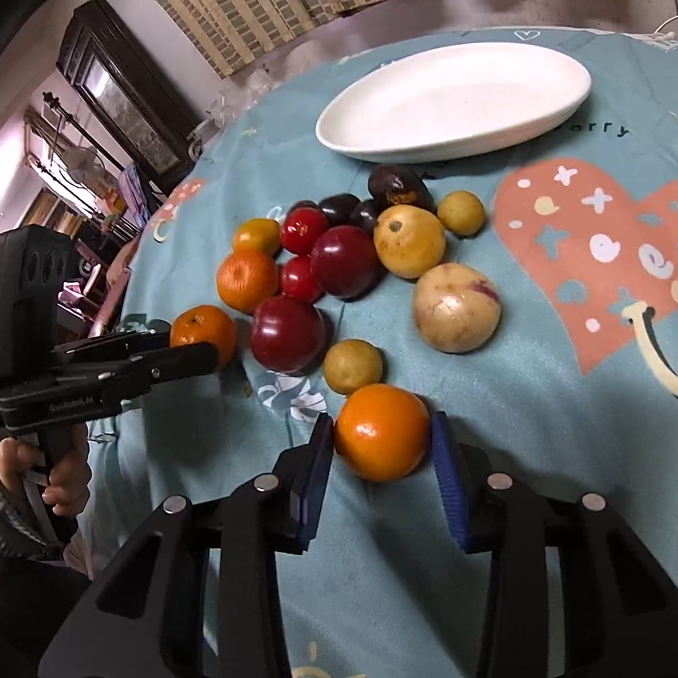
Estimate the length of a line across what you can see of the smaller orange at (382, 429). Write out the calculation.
True size ≈ 3.8 cm
Edges: (382, 383), (382, 482)
Size in the image = 482 - 383 = 99 px
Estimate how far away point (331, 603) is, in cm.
11.1
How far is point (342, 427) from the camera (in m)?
0.12
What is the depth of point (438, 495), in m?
0.12
